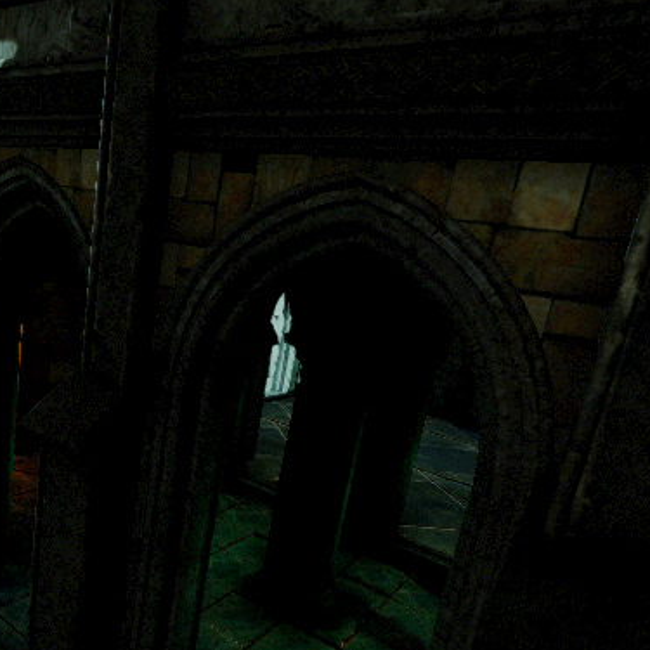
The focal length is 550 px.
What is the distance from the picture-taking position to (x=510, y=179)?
2928 mm

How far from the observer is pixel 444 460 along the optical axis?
14.5m

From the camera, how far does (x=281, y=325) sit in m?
18.3

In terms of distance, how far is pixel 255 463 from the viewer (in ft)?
37.4

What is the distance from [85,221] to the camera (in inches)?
170

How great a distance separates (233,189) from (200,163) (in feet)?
1.10

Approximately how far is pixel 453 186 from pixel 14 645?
19.2 ft

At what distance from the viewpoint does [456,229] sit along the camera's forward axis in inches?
119

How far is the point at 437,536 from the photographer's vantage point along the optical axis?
956 centimetres

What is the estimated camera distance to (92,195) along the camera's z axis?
4.29 meters

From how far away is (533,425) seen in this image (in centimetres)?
287

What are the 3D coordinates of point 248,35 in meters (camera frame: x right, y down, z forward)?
(-0.48, -1.67, 3.57)

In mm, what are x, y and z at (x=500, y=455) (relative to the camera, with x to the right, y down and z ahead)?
(891, 698, 2947)

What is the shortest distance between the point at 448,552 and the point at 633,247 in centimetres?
779

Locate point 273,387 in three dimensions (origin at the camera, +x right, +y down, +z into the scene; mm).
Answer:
(-1822, 2216, 18595)
